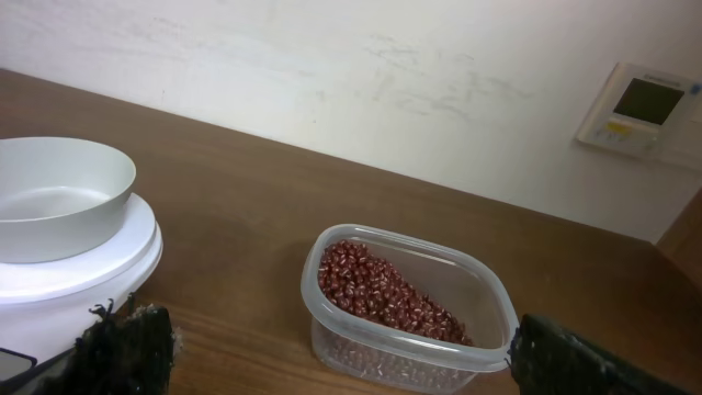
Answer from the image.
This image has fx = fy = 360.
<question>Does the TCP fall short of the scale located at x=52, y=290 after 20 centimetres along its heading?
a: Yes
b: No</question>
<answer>b</answer>
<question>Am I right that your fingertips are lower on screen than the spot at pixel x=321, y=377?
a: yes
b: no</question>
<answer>b</answer>
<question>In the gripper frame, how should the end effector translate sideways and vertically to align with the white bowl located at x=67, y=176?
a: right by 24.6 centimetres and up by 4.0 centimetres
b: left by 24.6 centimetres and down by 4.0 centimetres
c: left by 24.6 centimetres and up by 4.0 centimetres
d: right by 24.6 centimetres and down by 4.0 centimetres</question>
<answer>b</answer>
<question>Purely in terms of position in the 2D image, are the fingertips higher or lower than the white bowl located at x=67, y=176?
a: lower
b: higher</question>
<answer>a</answer>
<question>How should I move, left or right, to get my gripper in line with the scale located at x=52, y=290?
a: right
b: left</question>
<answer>b</answer>
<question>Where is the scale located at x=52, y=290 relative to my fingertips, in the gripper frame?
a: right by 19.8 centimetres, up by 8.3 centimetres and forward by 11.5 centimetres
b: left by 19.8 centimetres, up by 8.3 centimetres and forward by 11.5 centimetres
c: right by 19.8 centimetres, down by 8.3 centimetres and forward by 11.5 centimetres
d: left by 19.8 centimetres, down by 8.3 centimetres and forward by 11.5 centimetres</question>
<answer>d</answer>
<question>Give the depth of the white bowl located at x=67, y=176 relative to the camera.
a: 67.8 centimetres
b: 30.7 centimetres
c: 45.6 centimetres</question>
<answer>b</answer>
